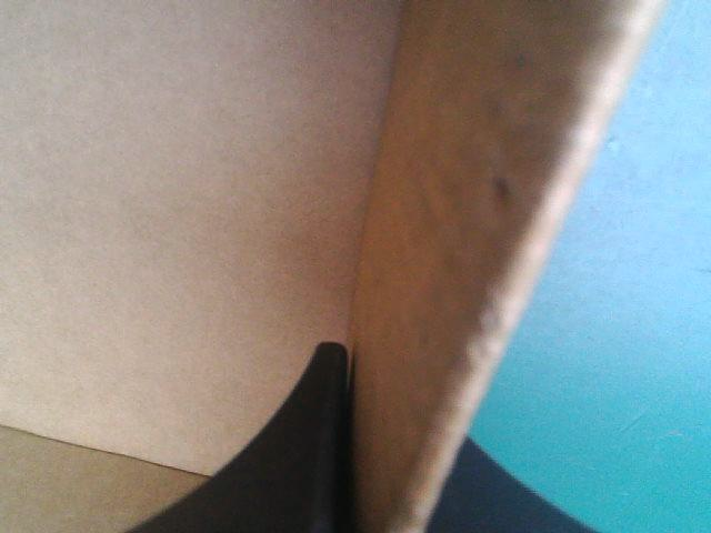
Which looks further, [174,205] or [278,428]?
[174,205]

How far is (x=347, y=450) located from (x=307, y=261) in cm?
7.5

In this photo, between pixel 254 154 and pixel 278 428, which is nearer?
pixel 278 428

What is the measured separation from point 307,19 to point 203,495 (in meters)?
0.117

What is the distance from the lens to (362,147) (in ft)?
0.500

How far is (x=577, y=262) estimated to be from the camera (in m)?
0.161

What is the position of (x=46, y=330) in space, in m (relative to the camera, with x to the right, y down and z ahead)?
(-0.098, 0.029, 0.177)

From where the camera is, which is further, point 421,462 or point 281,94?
point 281,94

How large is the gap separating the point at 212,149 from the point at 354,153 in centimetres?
4.0

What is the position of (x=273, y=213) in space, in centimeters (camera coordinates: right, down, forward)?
(-2.4, -0.8, 16.0)

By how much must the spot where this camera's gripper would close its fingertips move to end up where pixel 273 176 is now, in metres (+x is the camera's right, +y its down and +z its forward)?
(-0.024, -0.051, 0.034)

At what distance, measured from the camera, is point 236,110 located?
0.497ft

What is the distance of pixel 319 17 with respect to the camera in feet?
0.467

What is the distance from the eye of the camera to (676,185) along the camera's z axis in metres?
0.152

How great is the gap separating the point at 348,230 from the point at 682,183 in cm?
9.3

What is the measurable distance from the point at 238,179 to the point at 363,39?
0.052 metres

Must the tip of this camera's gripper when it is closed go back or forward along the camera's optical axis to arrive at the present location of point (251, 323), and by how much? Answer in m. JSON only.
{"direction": "forward", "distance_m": 0.050}

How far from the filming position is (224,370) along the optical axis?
178 millimetres

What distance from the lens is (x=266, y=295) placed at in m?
0.169

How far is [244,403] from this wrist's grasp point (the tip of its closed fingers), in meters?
0.073

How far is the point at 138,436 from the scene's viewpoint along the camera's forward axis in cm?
18.8

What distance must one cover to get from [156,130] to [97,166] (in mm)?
21

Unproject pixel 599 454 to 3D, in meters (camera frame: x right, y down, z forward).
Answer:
(0.080, 0.070, 0.181)

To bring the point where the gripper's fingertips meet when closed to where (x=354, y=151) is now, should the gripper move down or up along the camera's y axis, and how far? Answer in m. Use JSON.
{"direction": "up", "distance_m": 0.057}

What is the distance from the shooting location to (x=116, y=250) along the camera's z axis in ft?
0.546
